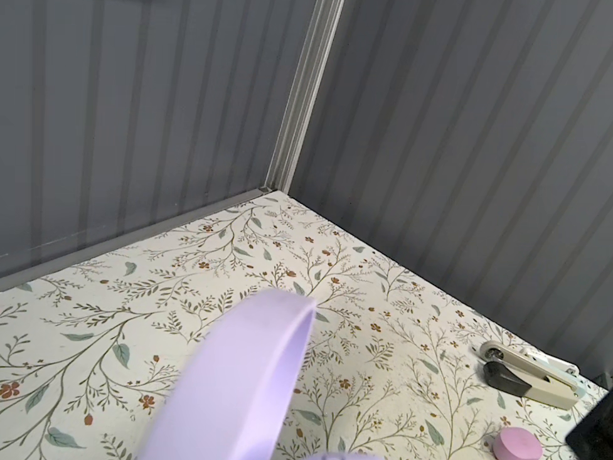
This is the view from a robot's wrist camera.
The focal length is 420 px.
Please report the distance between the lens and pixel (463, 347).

63.0 centimetres or so.

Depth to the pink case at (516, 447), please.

It's 45.6 centimetres away.

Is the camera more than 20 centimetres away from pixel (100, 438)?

yep

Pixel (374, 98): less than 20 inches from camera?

nope

